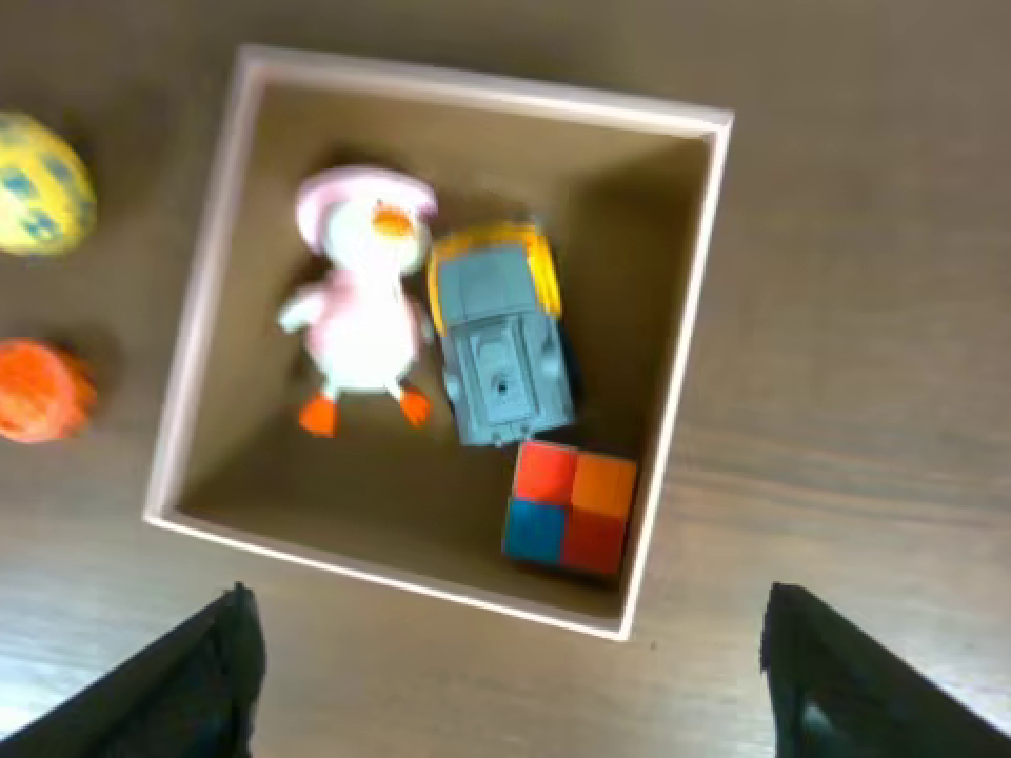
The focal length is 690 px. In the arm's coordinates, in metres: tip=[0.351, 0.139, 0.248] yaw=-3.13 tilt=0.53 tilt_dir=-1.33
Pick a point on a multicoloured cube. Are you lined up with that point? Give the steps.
Multicoloured cube: at (573, 487)
Where the gripper would land: (559, 497)
Offset right in the image ≈ 0.006 m
Offset up in the image ≈ 0.004 m
Image right, in the arm's axes = (cos(yaw), sin(yaw)) = (cos(-3.13), sin(-3.13)) = (-1.000, -0.012)
Image up, in the arm's axes = (-sin(yaw), cos(yaw)) = (0.012, -1.000)
Move = offset right * image right + offset up * image up = 0.006 * (-1.000, -0.012) + 0.004 * (0.012, -1.000) = (-0.006, -0.004) m
Target = tip + move = (0.351, 0.139) + (-0.006, -0.004) = (0.345, 0.135) m
Distance to move = sqrt((-0.006)^2 + (-0.004)^2) = 0.007 m
Lined up (within 0.02 m)? 0.007 < 0.02, so yes
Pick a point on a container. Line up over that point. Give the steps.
Container: at (371, 504)
Where the gripper would land: (559, 497)
Offset right in the image ≈ -0.099 m
Offset up in the image ≈ -0.011 m
Image right, in the arm's axes = (cos(yaw), sin(yaw)) = (cos(-3.13), sin(-3.13)) = (-1.000, -0.012)
Image up, in the arm's axes = (-sin(yaw), cos(yaw)) = (0.012, -1.000)
Move = offset right * image right + offset up * image up = -0.099 * (-1.000, -0.012) + (-0.011) * (0.012, -1.000) = (0.099, 0.012) m
Target = tip + move = (0.351, 0.139) + (0.099, 0.012) = (0.450, 0.151) m
Distance to move = sqrt(0.099^2 + 0.012^2) = 0.100 m
Lined up before the move (within 0.02 m)? 0.100 >= 0.02, so no
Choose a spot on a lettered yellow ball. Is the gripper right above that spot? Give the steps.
Lettered yellow ball: at (11, 186)
Where the gripper would land: (559, 497)
Offset right in the image ≈ -0.268 m
Offset up in the image ≈ 0.146 m
Image right, in the arm's axes = (cos(yaw), sin(yaw)) = (cos(-3.13), sin(-3.13)) = (-1.000, -0.012)
Image up, in the arm's axes = (-sin(yaw), cos(yaw)) = (0.012, -1.000)
Move = offset right * image right + offset up * image up = -0.268 * (-1.000, -0.012) + 0.146 * (0.012, -1.000) = (0.270, -0.143) m
Target = tip + move = (0.351, 0.139) + (0.270, -0.143) = (0.621, -0.004) m
Distance to move = sqrt(0.270^2 + (-0.143)^2) = 0.306 m
Lined up (within 0.02 m)? 0.306 >= 0.02, so no
